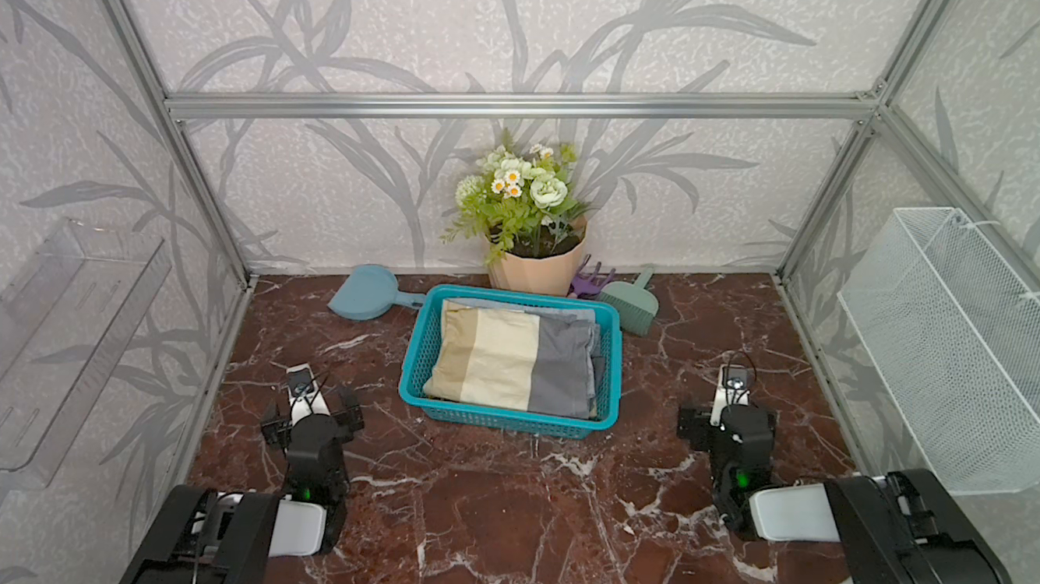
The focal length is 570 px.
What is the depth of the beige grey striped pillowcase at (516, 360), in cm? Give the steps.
Edge pixels: (434, 353), (597, 366)
Physical span ≈ 27.8 cm
Span in pixels = √((597 − 434)² + (366 − 353)²) = 164 px
Distance = focal length × physical span / span in pixels = 570 × 27.8 / 164 = 96.6 cm
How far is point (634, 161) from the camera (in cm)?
108.1
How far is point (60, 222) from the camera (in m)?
0.759
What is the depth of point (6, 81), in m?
0.679
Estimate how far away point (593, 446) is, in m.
0.975
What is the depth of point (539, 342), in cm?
101.1
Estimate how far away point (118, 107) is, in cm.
88.0
